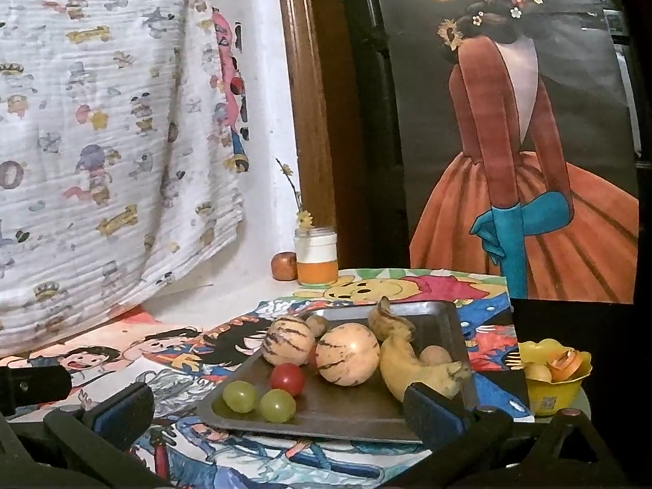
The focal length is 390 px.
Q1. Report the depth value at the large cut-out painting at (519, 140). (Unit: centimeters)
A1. The depth is 70.7 cm.

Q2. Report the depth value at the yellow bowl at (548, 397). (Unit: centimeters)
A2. The depth is 56.5 cm.

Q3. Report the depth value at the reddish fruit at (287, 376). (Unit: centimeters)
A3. The depth is 30.7 cm.

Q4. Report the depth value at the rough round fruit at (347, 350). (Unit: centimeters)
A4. The depth is 29.9 cm.

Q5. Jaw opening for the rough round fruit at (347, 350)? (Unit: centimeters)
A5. My estimate is 5.2 cm.

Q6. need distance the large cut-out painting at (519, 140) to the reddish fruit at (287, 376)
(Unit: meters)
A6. It's about 0.789 m.

